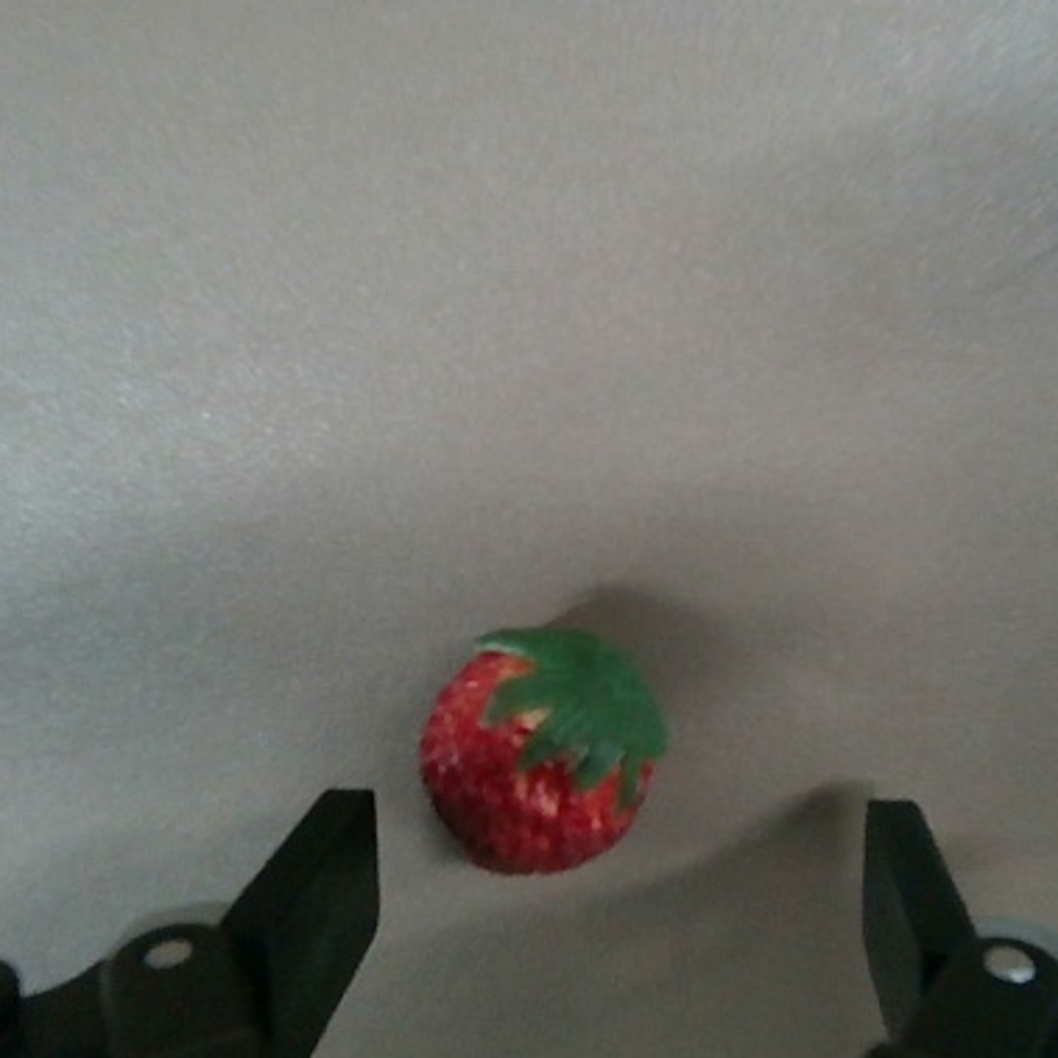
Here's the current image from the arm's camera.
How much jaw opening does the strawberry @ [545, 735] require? 0.030 meters
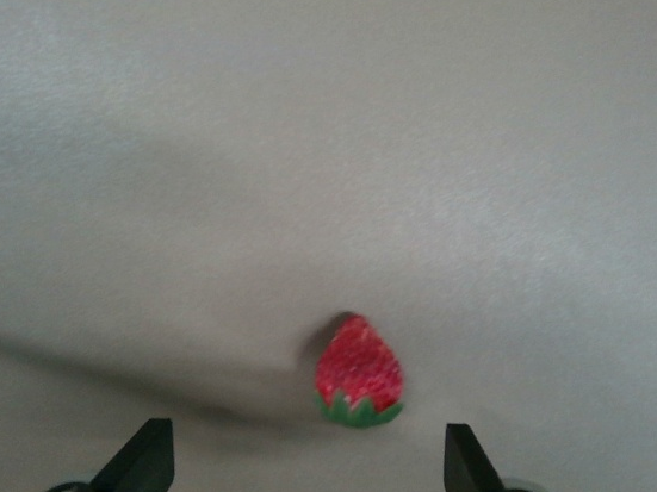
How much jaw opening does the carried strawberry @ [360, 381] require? 0.027 meters
